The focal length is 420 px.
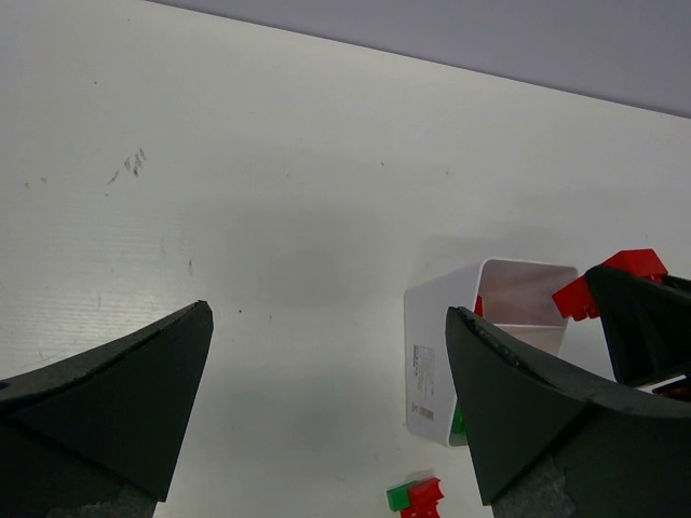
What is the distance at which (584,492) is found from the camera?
0.067 metres

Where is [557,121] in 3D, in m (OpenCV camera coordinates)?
(0.288, -0.189, 0.565)

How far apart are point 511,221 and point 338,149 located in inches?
8.79

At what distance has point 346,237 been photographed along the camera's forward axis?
0.427 meters

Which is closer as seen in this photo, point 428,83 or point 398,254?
point 398,254

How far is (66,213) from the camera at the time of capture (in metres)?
0.350

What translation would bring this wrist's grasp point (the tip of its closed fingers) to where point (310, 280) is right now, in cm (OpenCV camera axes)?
(-2.6, 0.0, 25.6)

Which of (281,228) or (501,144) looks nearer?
(281,228)

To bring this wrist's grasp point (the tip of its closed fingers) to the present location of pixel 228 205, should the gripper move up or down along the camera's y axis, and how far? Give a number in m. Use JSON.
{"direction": "up", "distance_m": 0.070}

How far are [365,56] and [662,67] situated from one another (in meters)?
0.398

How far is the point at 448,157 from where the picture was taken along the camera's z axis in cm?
49.1

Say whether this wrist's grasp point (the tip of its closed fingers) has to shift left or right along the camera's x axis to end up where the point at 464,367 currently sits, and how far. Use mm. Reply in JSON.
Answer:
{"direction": "right", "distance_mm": 43}

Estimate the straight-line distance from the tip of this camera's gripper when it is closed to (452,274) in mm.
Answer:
224

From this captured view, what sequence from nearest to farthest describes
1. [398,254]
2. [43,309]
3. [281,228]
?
[43,309], [281,228], [398,254]

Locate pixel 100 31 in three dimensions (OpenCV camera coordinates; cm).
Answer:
(-22.8, -21.5, 39.1)

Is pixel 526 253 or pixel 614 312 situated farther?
pixel 526 253

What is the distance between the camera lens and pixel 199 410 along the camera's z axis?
0.350 metres

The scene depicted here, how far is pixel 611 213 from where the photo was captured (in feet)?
1.840

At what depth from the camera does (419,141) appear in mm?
482

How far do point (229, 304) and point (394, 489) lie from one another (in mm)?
227

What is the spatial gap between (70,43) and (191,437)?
1.203 ft

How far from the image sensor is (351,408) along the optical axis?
392 mm

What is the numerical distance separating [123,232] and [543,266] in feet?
1.151

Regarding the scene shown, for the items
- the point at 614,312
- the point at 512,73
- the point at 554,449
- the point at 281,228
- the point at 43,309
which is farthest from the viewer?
the point at 512,73

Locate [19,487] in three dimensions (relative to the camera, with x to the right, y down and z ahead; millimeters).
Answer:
(-50, 35, 65)

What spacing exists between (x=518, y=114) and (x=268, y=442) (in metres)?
0.487

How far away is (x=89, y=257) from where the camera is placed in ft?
1.142
